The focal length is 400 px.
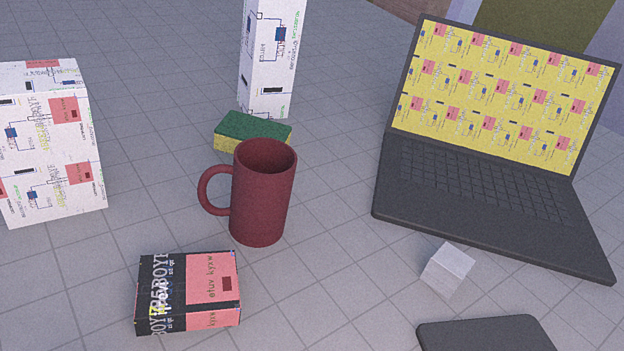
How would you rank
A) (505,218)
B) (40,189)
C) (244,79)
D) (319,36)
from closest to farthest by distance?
1. (40,189)
2. (505,218)
3. (244,79)
4. (319,36)

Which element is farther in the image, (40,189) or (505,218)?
(505,218)

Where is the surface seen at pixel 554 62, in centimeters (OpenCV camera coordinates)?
(39.3, -18.3, 65.6)

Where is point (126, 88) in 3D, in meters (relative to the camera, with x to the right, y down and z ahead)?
(-0.315, -0.147, 0.688)

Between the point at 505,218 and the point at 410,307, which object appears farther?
the point at 505,218

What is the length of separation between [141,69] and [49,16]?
0.294 meters

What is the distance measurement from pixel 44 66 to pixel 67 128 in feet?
0.216

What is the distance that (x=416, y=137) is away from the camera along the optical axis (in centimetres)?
70.7

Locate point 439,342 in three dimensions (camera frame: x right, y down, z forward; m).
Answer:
(0.129, 0.170, 0.412)

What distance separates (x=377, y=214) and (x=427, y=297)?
0.126m

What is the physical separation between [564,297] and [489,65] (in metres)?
0.374

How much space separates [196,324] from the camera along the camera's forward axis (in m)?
0.378

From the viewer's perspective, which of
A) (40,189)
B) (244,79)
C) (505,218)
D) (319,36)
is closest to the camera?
(40,189)

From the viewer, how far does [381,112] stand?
787 mm

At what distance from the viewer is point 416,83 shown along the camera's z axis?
68.8cm

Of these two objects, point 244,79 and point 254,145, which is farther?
point 244,79

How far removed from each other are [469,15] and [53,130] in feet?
8.510

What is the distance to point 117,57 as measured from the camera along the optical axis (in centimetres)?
76.6

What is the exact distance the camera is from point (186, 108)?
0.675 metres

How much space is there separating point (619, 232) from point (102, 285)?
28.35 inches

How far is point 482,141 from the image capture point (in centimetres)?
69.4

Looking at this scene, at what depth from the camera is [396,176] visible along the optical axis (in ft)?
2.009

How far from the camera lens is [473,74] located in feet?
2.212
